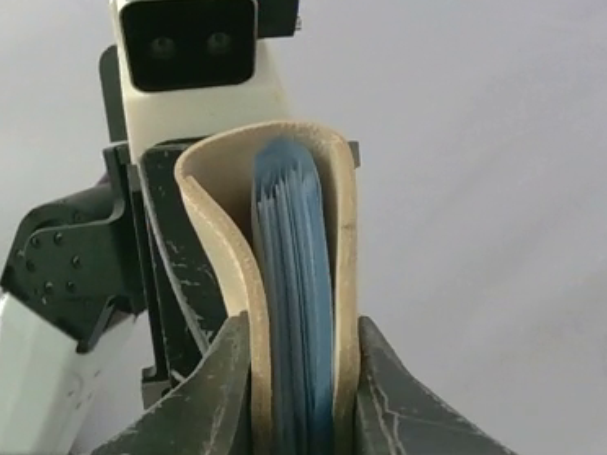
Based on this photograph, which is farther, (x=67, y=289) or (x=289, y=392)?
(x=67, y=289)

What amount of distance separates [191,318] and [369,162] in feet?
1.569

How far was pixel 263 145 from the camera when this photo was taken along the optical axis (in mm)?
134

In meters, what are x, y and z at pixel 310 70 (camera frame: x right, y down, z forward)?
(0.007, -0.147, 0.668)

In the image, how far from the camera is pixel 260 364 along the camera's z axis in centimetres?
11.3

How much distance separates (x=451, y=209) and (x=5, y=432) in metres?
0.428

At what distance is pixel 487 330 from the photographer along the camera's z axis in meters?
0.670

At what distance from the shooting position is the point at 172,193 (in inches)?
8.68

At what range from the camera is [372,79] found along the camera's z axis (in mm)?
658

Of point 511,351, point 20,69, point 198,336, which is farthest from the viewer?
point 20,69

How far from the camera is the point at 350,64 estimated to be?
26.00 inches

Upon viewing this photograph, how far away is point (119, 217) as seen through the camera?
0.322 m

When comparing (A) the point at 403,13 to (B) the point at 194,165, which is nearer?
(B) the point at 194,165

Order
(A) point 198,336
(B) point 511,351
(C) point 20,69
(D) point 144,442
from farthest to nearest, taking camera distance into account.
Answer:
(C) point 20,69
(B) point 511,351
(A) point 198,336
(D) point 144,442

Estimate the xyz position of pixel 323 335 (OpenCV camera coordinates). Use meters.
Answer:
(0.003, 0.018, 0.116)

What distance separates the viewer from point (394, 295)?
2.244 ft

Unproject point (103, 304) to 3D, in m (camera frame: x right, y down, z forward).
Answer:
(-0.098, 0.038, 0.346)

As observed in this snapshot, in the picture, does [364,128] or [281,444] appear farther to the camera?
[364,128]

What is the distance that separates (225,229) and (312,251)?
16 millimetres

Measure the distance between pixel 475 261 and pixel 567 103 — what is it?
0.538ft

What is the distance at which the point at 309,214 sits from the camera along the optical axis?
0.404ft

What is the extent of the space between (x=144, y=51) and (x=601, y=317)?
1.795 ft

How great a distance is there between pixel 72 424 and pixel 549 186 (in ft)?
1.487
